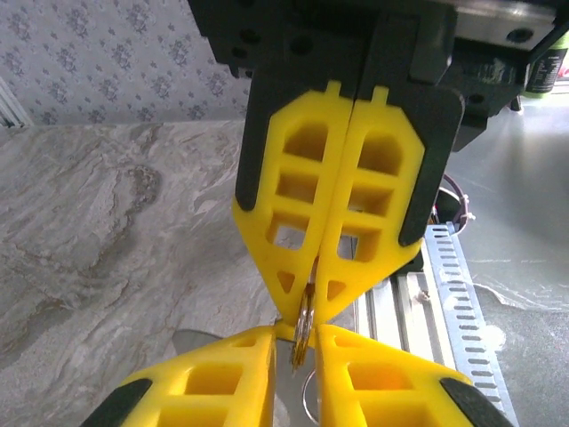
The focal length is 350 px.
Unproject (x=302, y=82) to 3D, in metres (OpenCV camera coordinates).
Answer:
(0.003, -0.032, 0.085)

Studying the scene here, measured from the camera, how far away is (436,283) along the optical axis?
1.273ft

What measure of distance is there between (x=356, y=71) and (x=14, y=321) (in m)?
0.48

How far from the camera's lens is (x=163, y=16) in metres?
0.61

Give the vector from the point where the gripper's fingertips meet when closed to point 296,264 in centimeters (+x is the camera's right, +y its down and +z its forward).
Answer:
(0.1, -2.1, 0.1)

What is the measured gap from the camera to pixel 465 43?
0.10 metres

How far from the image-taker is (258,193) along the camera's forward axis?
91 millimetres

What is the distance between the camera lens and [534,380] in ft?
1.02

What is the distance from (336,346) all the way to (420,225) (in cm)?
3.7

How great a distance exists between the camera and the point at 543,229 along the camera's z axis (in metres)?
0.42

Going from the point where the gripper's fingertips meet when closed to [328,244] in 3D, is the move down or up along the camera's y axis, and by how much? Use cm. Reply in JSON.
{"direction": "up", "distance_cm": 2.7}

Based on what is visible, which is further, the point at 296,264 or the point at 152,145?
the point at 152,145

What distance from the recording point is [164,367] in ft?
0.23

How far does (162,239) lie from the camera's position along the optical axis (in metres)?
0.46

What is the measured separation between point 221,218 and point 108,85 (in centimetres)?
45.7

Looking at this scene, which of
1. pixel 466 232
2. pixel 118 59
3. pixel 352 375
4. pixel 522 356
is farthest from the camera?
pixel 118 59

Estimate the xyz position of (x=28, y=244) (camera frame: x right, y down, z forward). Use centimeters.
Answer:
(-35.9, 4.1, 47.6)

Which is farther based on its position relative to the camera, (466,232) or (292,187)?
(466,232)

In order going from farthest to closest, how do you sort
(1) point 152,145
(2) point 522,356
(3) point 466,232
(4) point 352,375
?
(1) point 152,145
(3) point 466,232
(2) point 522,356
(4) point 352,375

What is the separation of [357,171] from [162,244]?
417 millimetres

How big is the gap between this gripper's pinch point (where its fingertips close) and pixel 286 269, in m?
0.02

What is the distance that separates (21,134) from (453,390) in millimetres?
862

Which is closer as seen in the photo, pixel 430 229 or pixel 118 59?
pixel 430 229

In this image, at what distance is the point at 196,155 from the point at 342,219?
0.54 metres

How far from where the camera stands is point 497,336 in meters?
0.34

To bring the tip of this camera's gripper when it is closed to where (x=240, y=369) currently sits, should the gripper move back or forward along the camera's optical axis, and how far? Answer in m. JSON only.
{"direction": "back", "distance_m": 0.024}

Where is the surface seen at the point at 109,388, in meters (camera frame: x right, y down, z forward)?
(-0.174, 0.169, 0.336)
